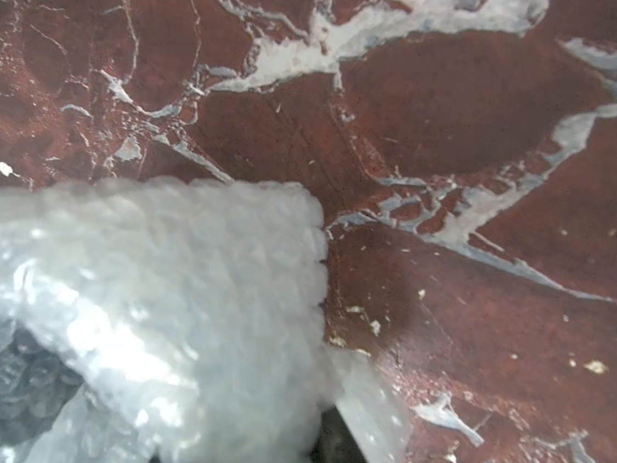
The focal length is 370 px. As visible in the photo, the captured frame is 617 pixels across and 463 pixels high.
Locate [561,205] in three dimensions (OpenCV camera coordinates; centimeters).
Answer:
(8.0, -0.9, 13.2)

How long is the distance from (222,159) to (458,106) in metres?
0.087

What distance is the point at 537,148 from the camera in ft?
0.423

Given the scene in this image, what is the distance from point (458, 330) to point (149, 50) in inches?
6.23

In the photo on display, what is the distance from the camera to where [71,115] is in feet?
0.510

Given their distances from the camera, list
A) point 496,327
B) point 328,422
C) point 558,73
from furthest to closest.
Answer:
point 496,327 → point 558,73 → point 328,422

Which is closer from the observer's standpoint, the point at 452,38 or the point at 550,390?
the point at 452,38

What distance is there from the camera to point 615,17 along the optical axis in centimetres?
11.7

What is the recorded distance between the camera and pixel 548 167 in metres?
0.130

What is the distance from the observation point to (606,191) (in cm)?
12.9

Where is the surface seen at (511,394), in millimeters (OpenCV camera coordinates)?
(71, 54, 150)

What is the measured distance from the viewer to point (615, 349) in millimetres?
140

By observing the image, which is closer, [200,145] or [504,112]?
[504,112]

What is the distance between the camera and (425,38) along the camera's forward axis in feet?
0.412

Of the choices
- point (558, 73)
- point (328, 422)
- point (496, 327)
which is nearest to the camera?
point (328, 422)

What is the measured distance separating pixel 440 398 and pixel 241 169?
113 mm

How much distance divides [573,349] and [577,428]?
27 millimetres

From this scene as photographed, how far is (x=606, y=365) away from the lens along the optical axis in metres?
0.142

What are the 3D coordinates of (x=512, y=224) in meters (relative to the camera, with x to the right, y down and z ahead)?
(0.067, -0.003, 0.136)

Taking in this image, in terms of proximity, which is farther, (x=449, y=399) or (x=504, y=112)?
(x=449, y=399)

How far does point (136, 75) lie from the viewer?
145 mm
